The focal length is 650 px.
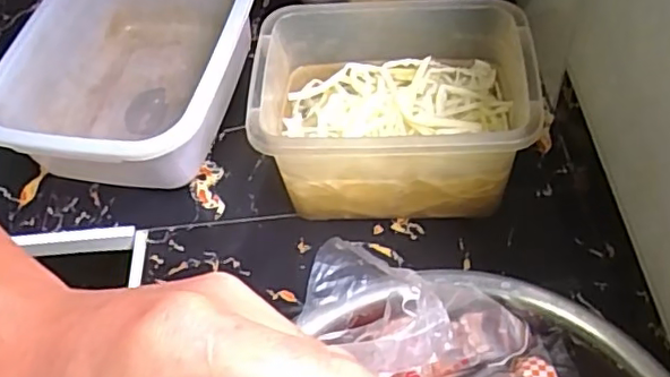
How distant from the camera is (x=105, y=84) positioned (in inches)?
32.12

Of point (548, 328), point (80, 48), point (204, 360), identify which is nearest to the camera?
point (204, 360)

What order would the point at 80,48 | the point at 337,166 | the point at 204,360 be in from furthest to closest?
the point at 80,48, the point at 337,166, the point at 204,360

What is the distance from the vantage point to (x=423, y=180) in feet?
1.94

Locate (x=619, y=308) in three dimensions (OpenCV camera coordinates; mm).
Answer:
(255, 107, 579)

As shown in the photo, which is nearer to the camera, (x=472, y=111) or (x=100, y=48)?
(x=472, y=111)

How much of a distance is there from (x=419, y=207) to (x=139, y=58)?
0.43 metres

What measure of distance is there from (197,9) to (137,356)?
0.71 meters

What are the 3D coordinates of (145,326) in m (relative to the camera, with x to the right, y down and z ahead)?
(-0.048, 0.035, 0.167)

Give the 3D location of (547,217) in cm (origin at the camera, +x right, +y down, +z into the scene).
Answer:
(21.0, 2.9, 63.9)

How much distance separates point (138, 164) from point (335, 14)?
9.47 inches

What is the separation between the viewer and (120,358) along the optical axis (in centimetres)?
16.5

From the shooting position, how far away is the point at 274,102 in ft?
2.21

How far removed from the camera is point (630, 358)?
45.0 centimetres

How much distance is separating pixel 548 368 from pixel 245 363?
332 mm

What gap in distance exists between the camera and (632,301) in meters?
0.57

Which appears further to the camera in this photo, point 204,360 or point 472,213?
point 472,213

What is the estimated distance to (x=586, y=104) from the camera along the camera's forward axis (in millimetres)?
594

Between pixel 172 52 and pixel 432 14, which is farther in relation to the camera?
pixel 172 52

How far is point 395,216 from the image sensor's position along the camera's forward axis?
654 millimetres

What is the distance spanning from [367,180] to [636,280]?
0.840 feet

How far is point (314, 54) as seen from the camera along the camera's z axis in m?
0.67

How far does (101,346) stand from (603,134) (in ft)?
1.66
